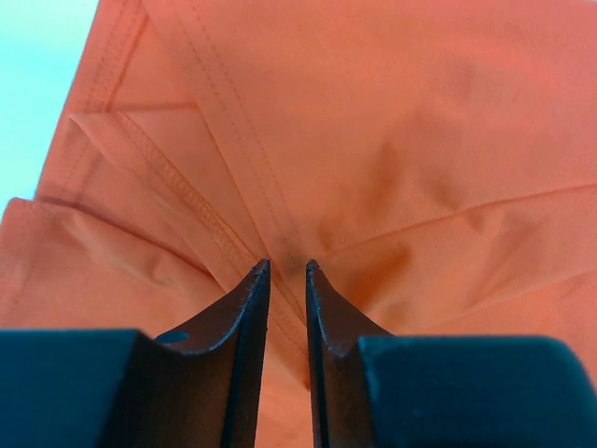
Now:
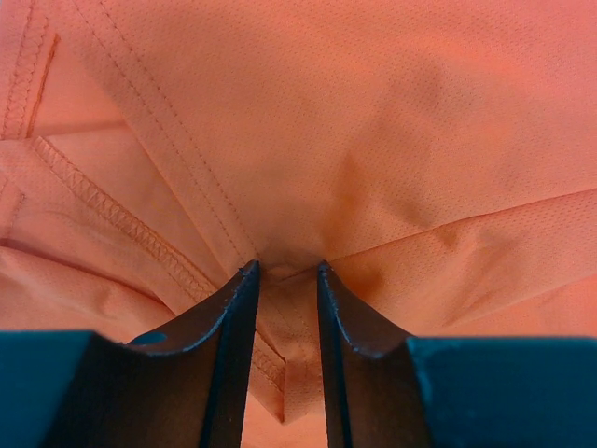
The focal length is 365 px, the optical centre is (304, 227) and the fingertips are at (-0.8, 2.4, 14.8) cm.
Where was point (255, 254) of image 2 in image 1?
[294, 230]
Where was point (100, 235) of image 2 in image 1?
[161, 201]
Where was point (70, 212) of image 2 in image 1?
[140, 177]
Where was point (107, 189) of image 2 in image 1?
[173, 159]
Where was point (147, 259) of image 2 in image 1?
[198, 227]
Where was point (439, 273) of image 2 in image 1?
[465, 254]
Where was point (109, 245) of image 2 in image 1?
[167, 211]
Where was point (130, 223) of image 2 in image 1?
[187, 192]
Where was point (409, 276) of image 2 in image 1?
[437, 257]
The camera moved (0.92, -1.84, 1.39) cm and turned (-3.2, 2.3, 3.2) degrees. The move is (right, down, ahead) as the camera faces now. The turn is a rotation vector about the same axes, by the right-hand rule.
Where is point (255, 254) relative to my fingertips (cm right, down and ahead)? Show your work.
In image 1: (294, 230)
Lens distortion: small
With the camera's turn undone = (294, 230) rotated by (3.2, -2.3, -3.2) degrees = (279, 211)
Parallax in y = 211 - 254 = -43 px
Pixels from centre = 211 - 227 = -16 px
Depth = (focal length * move down - pixels from centre * move ahead) / parallax = (365 * (-1.84) - (-16) * 1.39) / (-43) = (-671.6 - (-22.24)) / (-43) = -649.36 / (-43) = 15.1 cm
Right of the camera = (x - centre x) * depth / focal length = (255 - 304) * 15.1 / 365 = -2.0 cm
Down from the camera = (y - centre y) * depth / focal length = (254 - 227) * 15.1 / 365 = 1.1 cm
From the fingertips = (right, down, depth) - fingertips = (-2.0, 1.1, 15.1) - (-0.8, 2.4, 14.8) = (-1.2, -1.3, 0.3) cm
Between the fingers? maybe
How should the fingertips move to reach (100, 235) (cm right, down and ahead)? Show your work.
In image 1: (161, 201)
Lens distortion: small
With the camera's turn undone = (161, 201) rotated by (3.2, -2.3, -3.2) degrees = (141, 188)
Parallax in y = 188 - 235 = -47 px
Pixels from centre = 188 - 227 = -39 px
Depth = (focal length * move down - pixels from centre * move ahead) / parallax = (365 * (-1.84) - (-39) * 1.39) / (-47) = (-671.6 - (-54.21)) / (-47) = -617.39 / (-47) = 13.1 cm
Right of the camera = (x - centre x) * depth / focal length = (100 - 304) * 13.1 / 365 = -7.3 cm
Down from the camera = (y - centre y) * depth / focal length = (235 - 227) * 13.1 / 365 = 0.3 cm
From the fingertips = (right, down, depth) - fingertips = (-7.3, 0.3, 13.1) - (-0.8, 2.4, 14.8) = (-6.5, -2.1, -1.7) cm
Between the fingers? no
